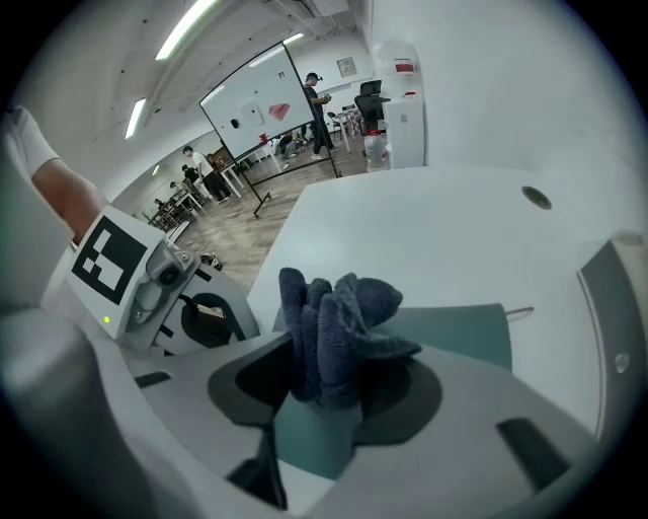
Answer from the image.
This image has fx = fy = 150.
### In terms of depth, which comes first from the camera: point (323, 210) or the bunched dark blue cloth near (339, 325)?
The bunched dark blue cloth near (339, 325)

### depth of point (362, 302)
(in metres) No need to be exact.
Roughly 0.10 m

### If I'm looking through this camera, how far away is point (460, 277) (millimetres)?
Roughly 125 mm

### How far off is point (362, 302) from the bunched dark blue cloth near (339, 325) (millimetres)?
Roughly 27 mm

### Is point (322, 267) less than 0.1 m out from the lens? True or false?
False

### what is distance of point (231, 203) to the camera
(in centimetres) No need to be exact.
Roughly 306 cm

